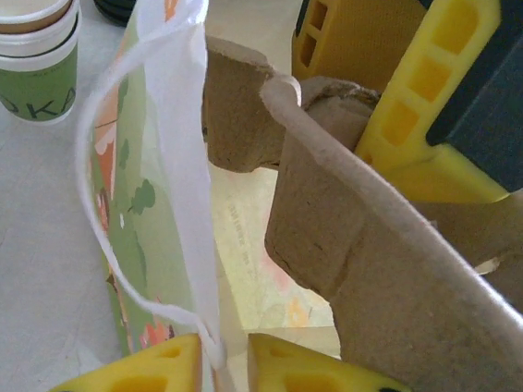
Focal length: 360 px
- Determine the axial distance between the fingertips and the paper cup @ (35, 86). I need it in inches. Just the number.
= 8.7
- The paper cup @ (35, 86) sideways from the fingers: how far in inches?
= 5.6 left
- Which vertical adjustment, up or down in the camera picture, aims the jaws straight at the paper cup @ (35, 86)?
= up
